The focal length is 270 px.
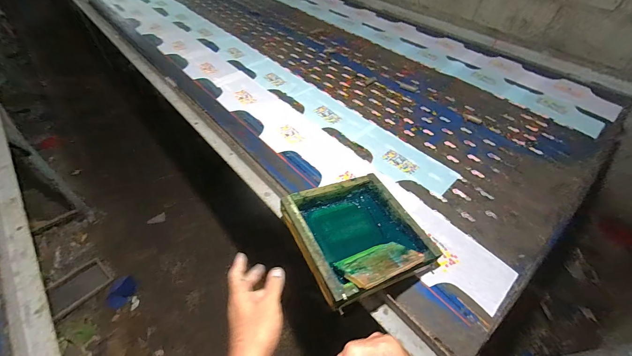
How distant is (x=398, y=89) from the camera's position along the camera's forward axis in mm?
1039

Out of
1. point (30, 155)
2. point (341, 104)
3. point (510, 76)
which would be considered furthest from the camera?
point (30, 155)

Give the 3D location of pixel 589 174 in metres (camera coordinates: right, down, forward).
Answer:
(0.814, -0.009, 0.809)

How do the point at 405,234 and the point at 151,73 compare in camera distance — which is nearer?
the point at 405,234

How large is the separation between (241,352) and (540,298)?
1.83 m

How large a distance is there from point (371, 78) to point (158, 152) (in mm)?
1693

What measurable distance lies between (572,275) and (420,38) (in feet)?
5.33

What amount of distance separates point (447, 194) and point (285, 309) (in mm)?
1457

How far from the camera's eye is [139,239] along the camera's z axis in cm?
173.2

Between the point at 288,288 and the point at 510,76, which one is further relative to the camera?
the point at 288,288

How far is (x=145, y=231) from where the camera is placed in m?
1.76

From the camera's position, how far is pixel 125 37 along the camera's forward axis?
4.481ft

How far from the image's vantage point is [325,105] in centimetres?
95.8

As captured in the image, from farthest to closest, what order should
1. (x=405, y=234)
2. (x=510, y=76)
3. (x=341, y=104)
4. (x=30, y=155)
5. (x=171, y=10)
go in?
(x=171, y=10)
(x=30, y=155)
(x=510, y=76)
(x=341, y=104)
(x=405, y=234)

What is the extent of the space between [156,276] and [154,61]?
45.83 inches

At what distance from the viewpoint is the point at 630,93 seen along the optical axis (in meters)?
1.06

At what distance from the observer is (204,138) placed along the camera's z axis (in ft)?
2.82

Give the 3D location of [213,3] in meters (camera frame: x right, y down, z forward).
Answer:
(-0.633, -1.072, 1.673)

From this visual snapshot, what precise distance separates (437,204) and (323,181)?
0.984ft

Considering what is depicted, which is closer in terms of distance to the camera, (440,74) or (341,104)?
(341,104)

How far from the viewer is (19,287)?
558 mm

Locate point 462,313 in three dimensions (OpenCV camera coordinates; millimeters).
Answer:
(287, 266, 535)

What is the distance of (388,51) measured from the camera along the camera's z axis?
1240 mm
